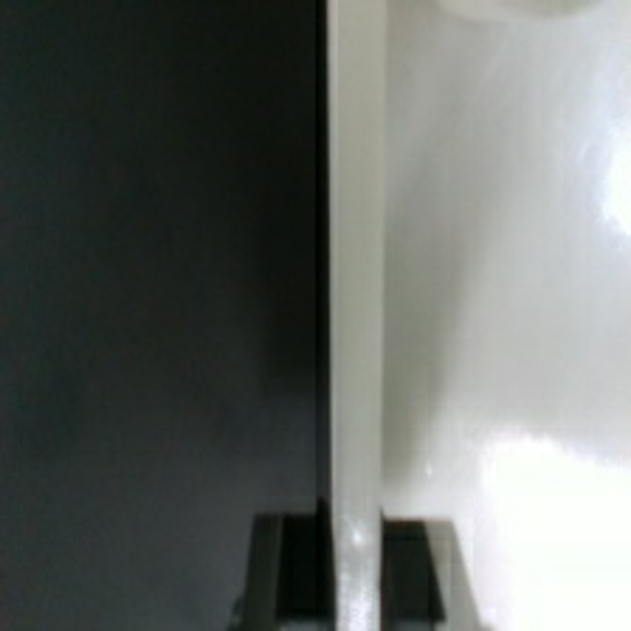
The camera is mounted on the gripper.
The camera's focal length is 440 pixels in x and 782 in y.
the spot at <18, 195> z distance from camera: 11.0 cm.
